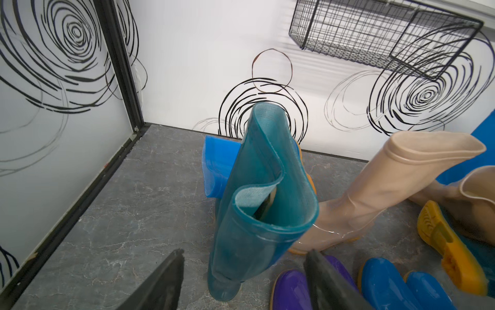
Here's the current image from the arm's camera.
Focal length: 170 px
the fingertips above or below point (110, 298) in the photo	above
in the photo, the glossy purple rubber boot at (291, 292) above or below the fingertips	below
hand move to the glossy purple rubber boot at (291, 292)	73 millimetres to the right; 219 millimetres down; 94 millimetres forward
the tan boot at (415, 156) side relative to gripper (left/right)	right
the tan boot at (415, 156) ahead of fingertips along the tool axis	125 millimetres
